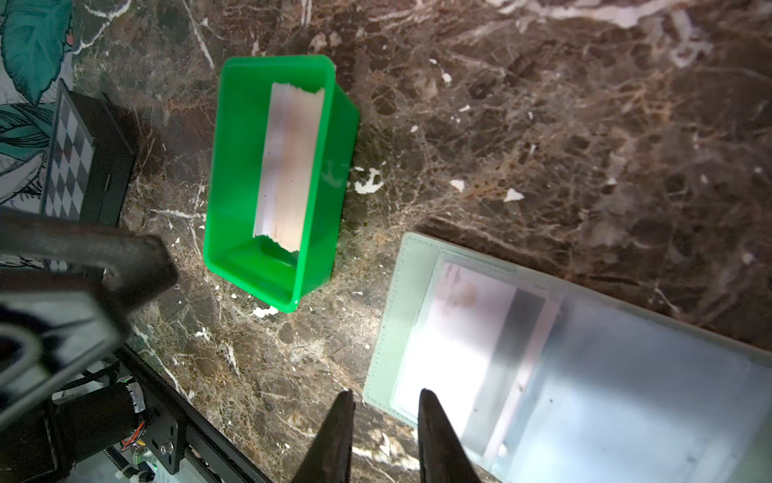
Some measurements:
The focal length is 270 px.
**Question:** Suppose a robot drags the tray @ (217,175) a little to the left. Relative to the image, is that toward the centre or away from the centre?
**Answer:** Away from the centre

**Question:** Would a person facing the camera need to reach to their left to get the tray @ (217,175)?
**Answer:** No

